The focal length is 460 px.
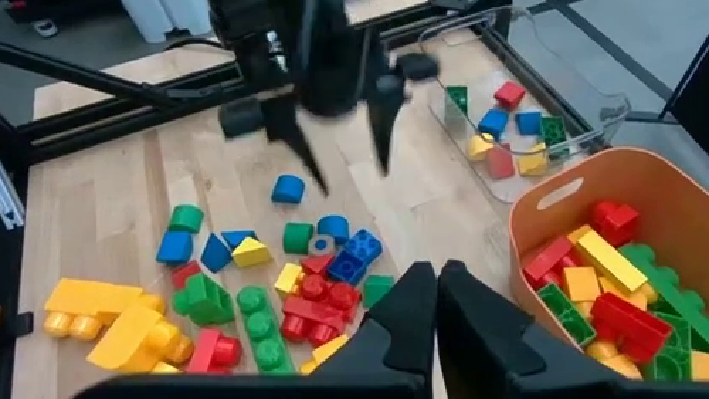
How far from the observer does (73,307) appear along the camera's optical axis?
0.51 m

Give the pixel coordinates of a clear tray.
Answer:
[562,74]

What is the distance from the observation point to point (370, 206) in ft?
1.91

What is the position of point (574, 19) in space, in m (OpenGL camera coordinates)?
(1.050, 0.858, -2.086)

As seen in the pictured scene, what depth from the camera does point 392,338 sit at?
6.6 cm

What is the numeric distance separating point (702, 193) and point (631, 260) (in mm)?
98

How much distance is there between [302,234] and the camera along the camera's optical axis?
0.55 metres

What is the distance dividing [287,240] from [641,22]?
87.41 inches

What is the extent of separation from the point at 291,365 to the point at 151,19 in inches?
87.69

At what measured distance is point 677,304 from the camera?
16.76 inches

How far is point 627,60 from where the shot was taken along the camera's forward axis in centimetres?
187.4

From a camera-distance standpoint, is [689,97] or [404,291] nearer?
[404,291]

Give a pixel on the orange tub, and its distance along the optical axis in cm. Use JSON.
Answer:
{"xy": [647, 225], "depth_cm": 46.8}

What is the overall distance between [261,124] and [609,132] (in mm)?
428

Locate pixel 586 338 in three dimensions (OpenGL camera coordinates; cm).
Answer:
(22.0, -13.2, -41.7)

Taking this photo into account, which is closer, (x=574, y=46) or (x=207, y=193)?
(x=207, y=193)

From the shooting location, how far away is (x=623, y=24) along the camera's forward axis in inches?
79.48

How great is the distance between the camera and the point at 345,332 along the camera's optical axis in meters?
0.48

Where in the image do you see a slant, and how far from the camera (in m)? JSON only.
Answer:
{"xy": [338, 152], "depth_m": 0.646}

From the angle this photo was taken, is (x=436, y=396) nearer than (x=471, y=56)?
Yes
